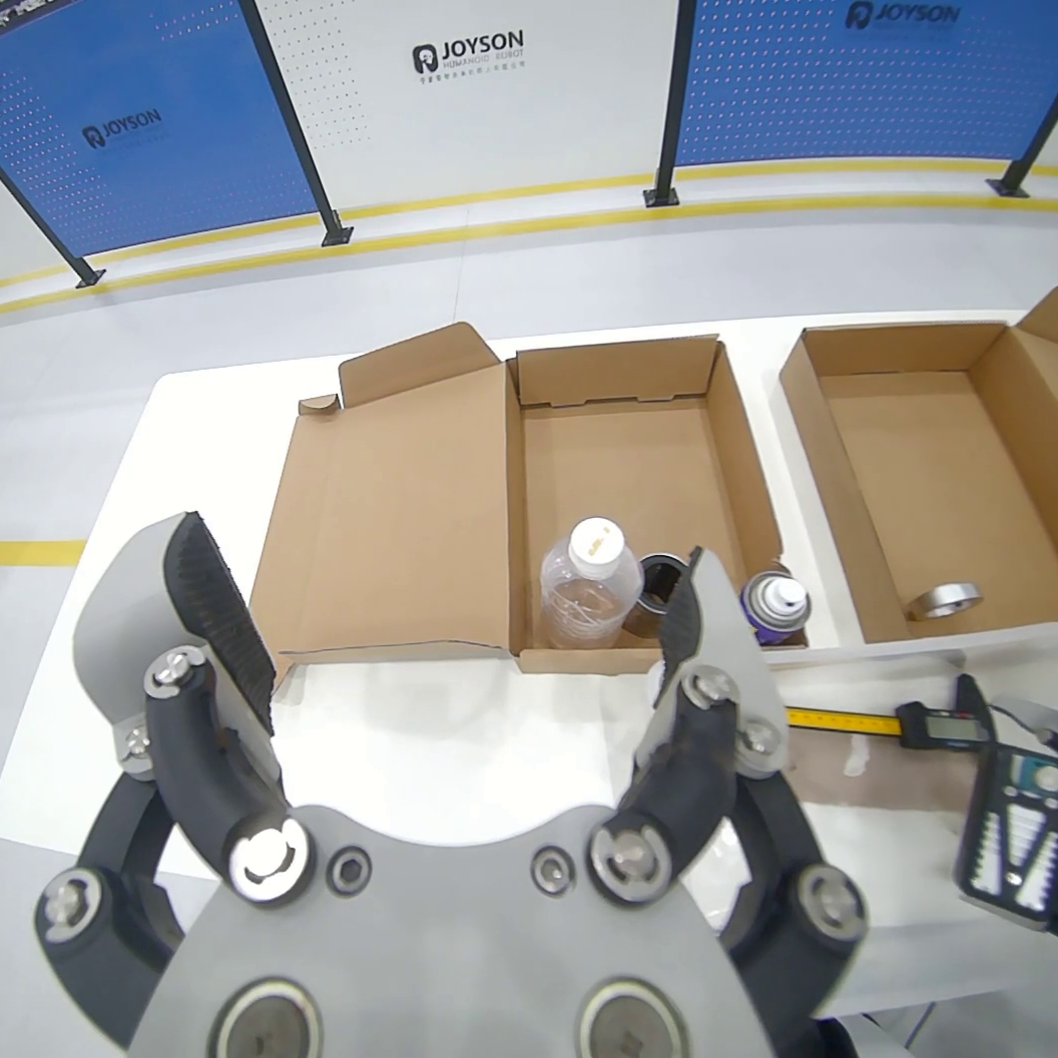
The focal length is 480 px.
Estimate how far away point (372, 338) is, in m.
1.870
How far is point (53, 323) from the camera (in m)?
2.310
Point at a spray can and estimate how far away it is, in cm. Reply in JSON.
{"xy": [774, 605], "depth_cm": 31.5}
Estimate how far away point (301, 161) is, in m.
2.017
